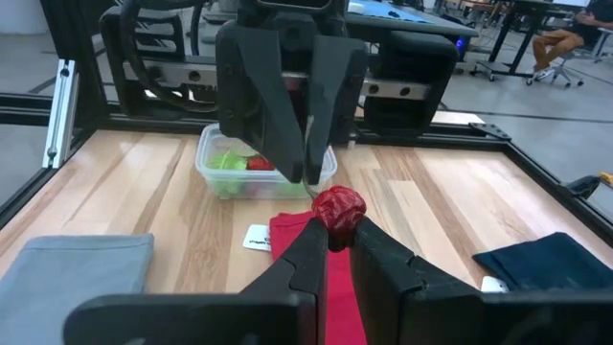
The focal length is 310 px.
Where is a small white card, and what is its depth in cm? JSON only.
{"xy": [256, 241], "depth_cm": 34.3}
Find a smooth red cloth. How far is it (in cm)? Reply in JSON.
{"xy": [343, 321], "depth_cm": 26.9}
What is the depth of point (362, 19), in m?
0.815
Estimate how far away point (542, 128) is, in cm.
303.7
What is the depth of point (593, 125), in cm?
329.4
